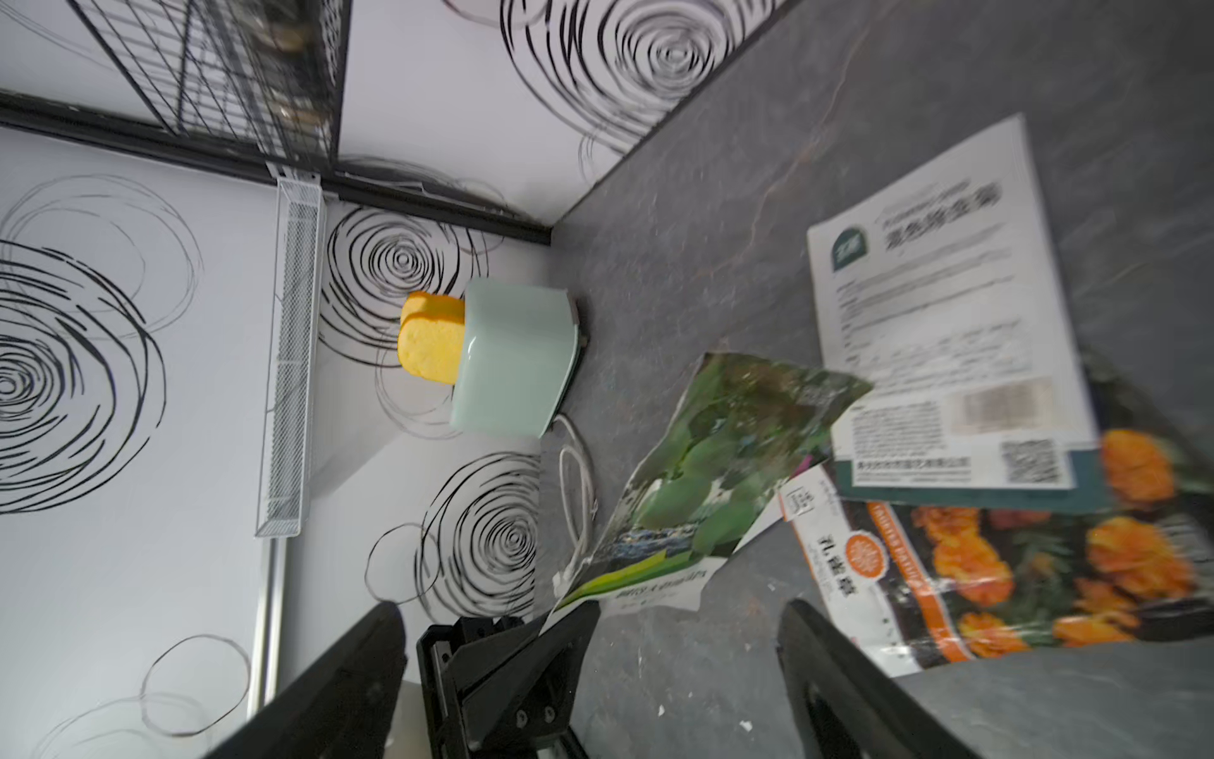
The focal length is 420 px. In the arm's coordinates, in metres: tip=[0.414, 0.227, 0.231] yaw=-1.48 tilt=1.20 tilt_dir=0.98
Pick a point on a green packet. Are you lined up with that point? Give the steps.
Green packet: pixel (756, 412)
Spot straight below the gripper: (1030, 542)
Error right in the picture ~ -0.040 m
Error up in the picture ~ 0.052 m
Picture right, in the arm's axes = (cos(yaw), sin(yaw)) = (cos(-1.48), sin(-1.48)) = (0.091, -0.996)
Picture up, in the arm's axes = (-sin(yaw), cos(yaw)) = (0.996, 0.091)
Move = error right * picture right + error up * picture up = -0.040 * (0.091, -0.996) + 0.052 * (0.996, 0.091) = (0.048, 0.045) m
Goal = tip + move = (0.414, 0.227) + (0.048, 0.045) = (0.462, 0.272) m
Length of the move = sqrt(0.048**2 + 0.045**2) = 0.066 m
Lined up (within 0.02 m)? 0.066 >= 0.02, so no
